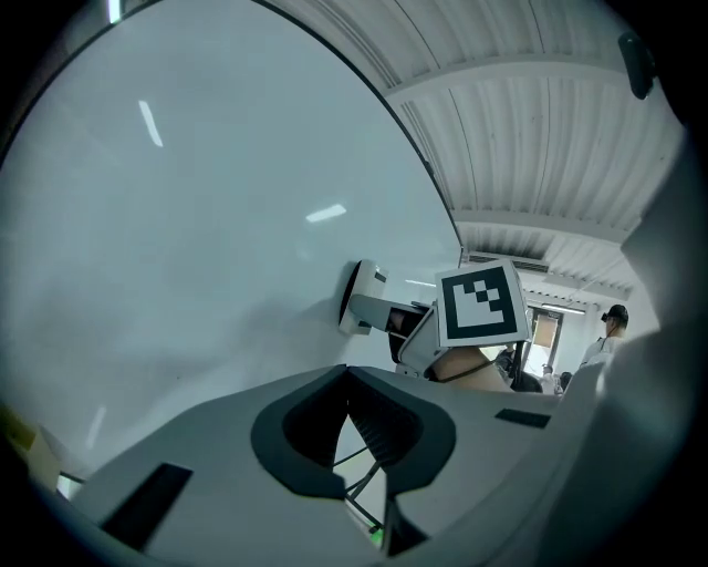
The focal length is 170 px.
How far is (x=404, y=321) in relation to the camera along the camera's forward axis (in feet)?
0.538

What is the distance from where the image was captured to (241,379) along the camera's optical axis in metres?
0.179

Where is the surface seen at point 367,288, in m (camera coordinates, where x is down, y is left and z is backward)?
(0.016, -0.025, -0.241)

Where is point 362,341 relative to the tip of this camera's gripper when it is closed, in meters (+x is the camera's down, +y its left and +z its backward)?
(0.077, -0.016, -0.219)

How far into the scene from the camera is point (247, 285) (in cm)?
17.6

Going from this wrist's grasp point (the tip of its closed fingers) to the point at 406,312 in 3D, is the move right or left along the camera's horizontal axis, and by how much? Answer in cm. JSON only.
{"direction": "right", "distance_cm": 4.9}

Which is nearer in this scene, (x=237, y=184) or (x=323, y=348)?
(x=237, y=184)

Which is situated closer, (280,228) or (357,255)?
(280,228)

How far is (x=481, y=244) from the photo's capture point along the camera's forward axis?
2.627m

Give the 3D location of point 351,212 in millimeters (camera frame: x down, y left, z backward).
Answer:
(-106, -1, -261)

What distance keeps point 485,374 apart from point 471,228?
3076mm

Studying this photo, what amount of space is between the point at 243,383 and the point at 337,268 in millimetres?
215

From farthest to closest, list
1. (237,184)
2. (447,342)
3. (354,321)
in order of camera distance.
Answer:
(354,321) > (237,184) > (447,342)

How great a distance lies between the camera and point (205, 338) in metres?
0.148

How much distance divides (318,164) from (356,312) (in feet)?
0.705

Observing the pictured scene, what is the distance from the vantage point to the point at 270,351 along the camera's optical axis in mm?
204

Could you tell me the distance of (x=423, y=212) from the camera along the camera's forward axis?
0.425 meters

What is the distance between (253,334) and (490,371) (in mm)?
246

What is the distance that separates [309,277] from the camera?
22.9cm

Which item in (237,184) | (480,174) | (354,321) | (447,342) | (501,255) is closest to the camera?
(447,342)

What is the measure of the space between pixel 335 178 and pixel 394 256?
0.657 feet

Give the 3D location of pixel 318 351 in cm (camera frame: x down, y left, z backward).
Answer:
(12.1, 5.3, -25.8)

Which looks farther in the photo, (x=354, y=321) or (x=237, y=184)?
(x=354, y=321)

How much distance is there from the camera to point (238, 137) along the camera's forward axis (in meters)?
0.136

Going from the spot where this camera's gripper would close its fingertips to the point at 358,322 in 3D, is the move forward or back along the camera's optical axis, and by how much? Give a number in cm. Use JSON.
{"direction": "forward", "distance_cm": 13.3}

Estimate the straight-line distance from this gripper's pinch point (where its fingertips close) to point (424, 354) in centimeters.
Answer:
6.0

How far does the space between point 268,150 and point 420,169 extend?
1.320 feet
